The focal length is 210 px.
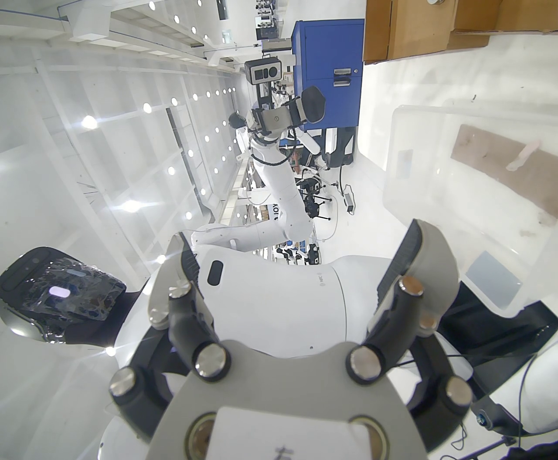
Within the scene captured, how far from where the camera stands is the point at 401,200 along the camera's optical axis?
43.4cm

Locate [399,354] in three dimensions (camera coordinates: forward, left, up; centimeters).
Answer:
(6.4, -3.6, -4.2)

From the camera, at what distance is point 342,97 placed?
1.336 metres

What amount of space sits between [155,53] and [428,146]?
6.748m

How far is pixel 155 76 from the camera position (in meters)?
4.804

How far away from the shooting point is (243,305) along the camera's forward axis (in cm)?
39.2

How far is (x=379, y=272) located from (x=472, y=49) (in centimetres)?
42.0

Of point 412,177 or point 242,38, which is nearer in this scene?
point 412,177

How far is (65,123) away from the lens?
2827 mm

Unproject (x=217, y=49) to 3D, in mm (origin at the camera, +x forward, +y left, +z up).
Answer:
(6452, 2204, 5539)

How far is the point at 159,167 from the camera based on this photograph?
474.2 cm

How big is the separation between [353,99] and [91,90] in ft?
14.920

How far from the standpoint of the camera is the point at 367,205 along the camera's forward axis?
230.3 centimetres

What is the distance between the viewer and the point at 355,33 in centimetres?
119.6

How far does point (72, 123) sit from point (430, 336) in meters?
4.756

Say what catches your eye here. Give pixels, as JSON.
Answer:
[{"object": "clear tray", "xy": [419, 144]}]

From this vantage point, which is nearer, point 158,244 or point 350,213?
point 350,213

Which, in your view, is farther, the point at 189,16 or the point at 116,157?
the point at 189,16
